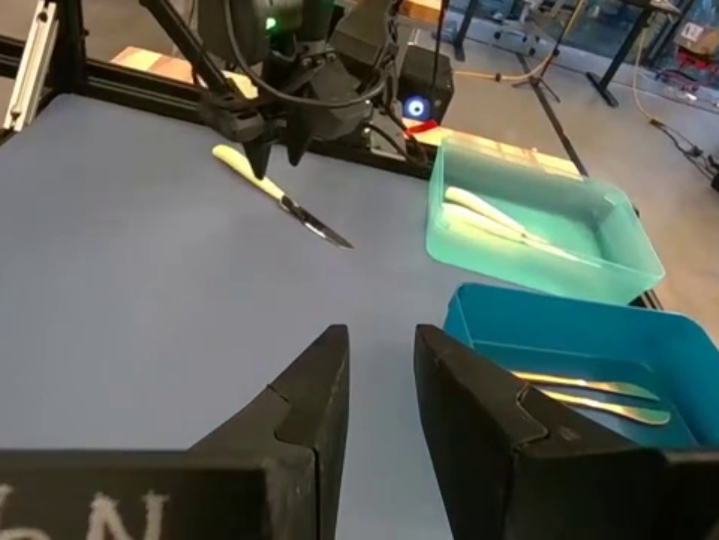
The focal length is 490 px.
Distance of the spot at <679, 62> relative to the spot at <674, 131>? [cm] around 106 centimetres
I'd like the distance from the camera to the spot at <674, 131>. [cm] around 391 centimetres
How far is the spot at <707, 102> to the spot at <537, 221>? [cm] around 514 centimetres
